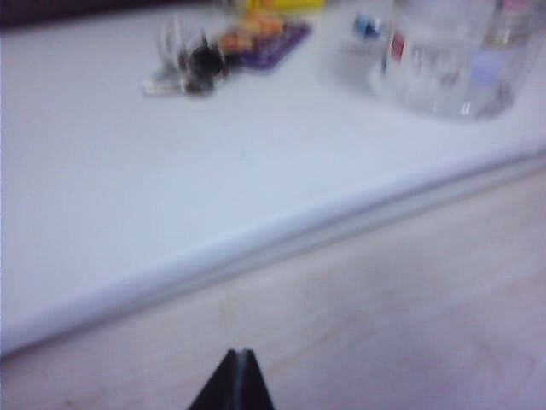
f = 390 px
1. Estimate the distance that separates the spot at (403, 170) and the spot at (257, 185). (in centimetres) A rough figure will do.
That's roughly 9 cm.
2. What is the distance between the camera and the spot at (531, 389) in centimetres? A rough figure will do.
It's 20 cm away.
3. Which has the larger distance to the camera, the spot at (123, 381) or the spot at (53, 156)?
My answer is the spot at (53, 156).
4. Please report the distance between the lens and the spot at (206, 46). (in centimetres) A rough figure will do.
I'd say 29 cm.
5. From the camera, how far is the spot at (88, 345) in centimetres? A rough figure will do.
It's roughly 21 cm from the lens.
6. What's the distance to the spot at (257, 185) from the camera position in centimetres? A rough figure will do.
I'd say 22 cm.
